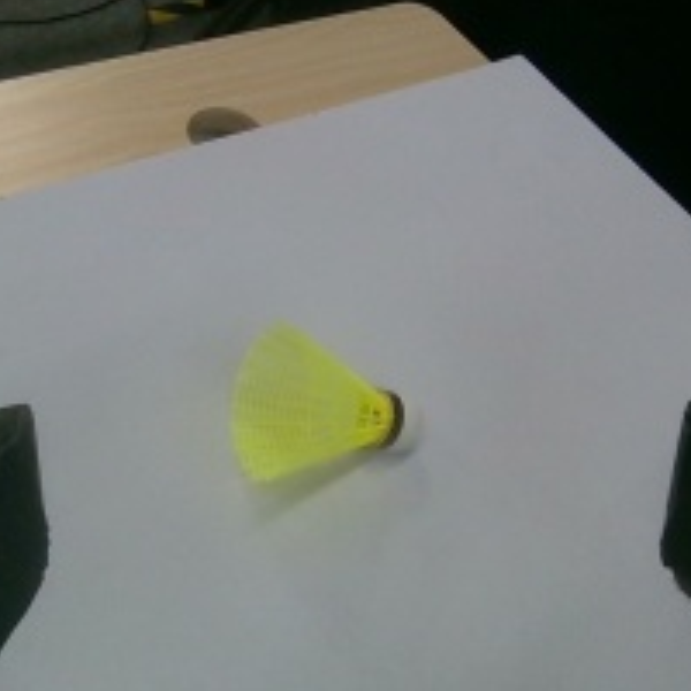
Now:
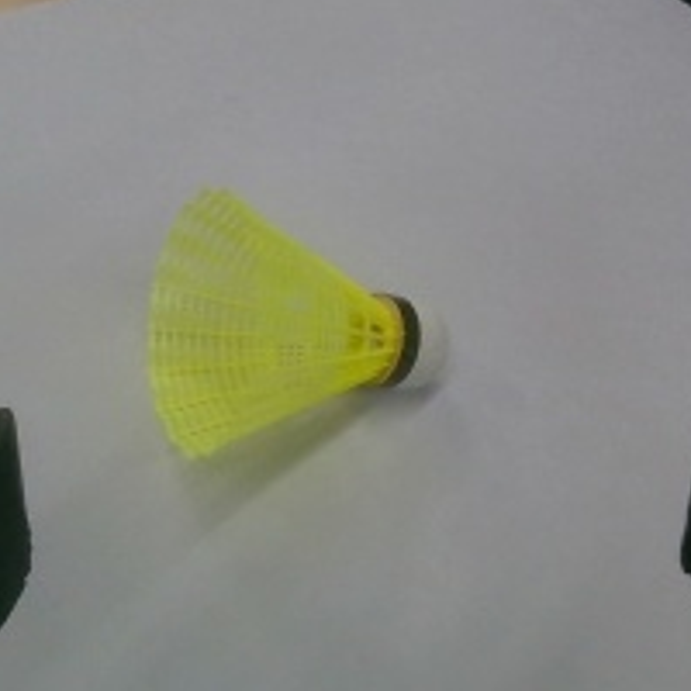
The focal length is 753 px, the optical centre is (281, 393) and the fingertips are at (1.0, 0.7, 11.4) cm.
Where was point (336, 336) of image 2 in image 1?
[351, 413]
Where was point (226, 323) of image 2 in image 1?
[282, 397]
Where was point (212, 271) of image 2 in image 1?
[273, 362]
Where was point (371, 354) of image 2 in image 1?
[372, 428]
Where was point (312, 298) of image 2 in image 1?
[336, 386]
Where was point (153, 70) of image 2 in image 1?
[244, 209]
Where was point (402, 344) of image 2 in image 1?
[392, 423]
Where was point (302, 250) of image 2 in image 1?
[333, 363]
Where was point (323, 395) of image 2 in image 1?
[340, 449]
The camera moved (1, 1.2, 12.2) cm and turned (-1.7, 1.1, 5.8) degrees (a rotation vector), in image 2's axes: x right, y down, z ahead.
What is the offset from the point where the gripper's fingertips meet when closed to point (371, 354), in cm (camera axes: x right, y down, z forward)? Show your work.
Match in image 1: (372, 428)
Lens distortion: small
Without the rotation = (372, 428) rotated by (1.7, -1.1, -5.8) degrees = (359, 397)
Parallax in y = 397 - 354 = 43 px
Pixels from centre = 397 - 393 = 4 px
Depth = (focal length * move down - pixels from centre * move ahead) / parallax = (753 * 1.2 - 4 * 12.2) / 43 = (903.6 - 48.8) / 43 = 854.8 / 43 = 19.9 cm
Right of the camera = (x - centre x) * depth / focal length = (371 - 281) * 19.9 / 753 = 2.4 cm
Down from the camera = (y - centre y) * depth / focal length = (354 - 393) * 19.9 / 753 = -1.0 cm
From the fingertips = (right, down, depth) - fingertips = (2.4, -1.0, 19.9) - (1.0, 0.7, 11.4) = (1.4, -1.7, 8.5) cm
Between the fingers? no
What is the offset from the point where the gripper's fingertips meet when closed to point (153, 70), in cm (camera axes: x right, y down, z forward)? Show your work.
Match in image 1: (244, 209)
Lens distortion: small
Without the rotation = (244, 209) rotated by (1.7, -1.1, -5.8) degrees = (209, 190)
Parallax in y = 190 - 70 = 120 px
Pixels from centre = 190 - 393 = -203 px
Depth = (focal length * move down - pixels from centre * move ahead) / parallax = (753 * 1.2 - (-203) * 12.2) / 120 = (903.6 - (-2476.6)) / 120 = 3380.2 / 120 = 28.2 cm
Right of the camera = (x - centre x) * depth / focal length = (153 - 281) * 28.2 / 753 = -4.8 cm
Down from the camera = (y - centre y) * depth / focal length = (70 - 393) * 28.2 / 753 = -12.1 cm
From the fingertips = (right, down, depth) - fingertips = (-4.8, -12.1, 28.2) - (1.0, 0.7, 11.4) = (-5.8, -12.8, 16.8) cm
Between the fingers? no
